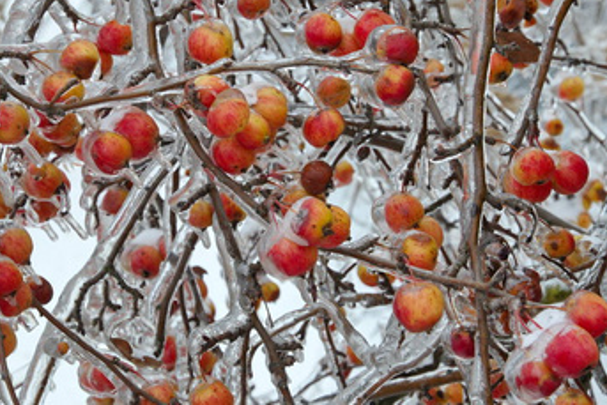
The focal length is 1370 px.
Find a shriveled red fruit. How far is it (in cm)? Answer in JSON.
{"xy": [572, 352], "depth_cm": 61.8}
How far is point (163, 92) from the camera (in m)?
0.652
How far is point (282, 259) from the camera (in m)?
0.645
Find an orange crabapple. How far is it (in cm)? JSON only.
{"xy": [418, 305], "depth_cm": 65.4}
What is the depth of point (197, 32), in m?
0.727
